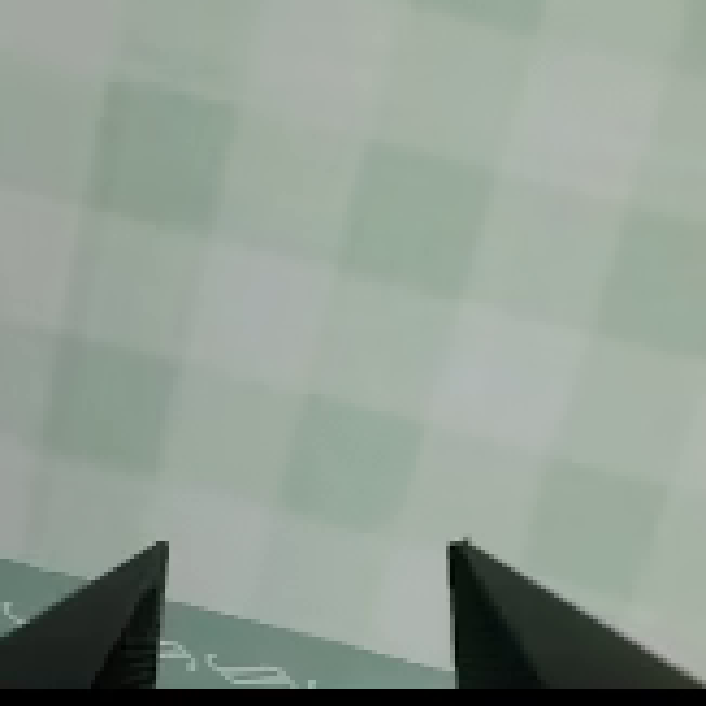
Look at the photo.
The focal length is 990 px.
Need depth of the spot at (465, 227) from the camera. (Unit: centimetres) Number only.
30.8
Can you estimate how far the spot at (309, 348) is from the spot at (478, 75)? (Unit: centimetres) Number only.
9.7
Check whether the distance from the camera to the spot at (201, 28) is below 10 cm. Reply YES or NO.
NO.
